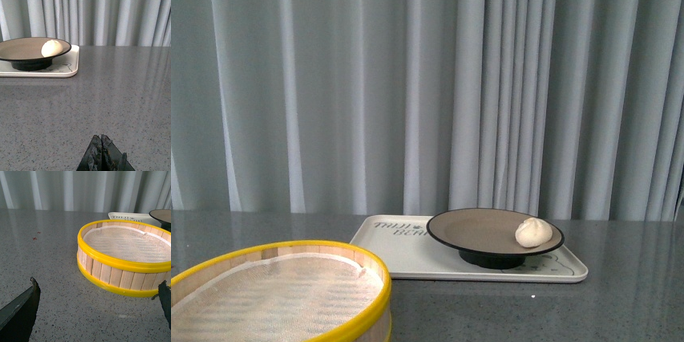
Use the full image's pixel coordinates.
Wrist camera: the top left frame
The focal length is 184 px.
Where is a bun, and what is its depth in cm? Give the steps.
Pixel: (52, 48)
Endpoints: (41, 50), (62, 45)
Size in the image = √((62 − 41)² + (50 − 45)²) = 22 px
Real size ≈ 5.5 cm
Depth = focal length × real size / size in the image = 184 × 5.5 / 22 = 46.0 cm
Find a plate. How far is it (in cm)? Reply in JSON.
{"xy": [16, 49], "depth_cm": 56.1}
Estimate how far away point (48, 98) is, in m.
0.362
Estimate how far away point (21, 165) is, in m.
0.222
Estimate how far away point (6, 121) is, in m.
0.296
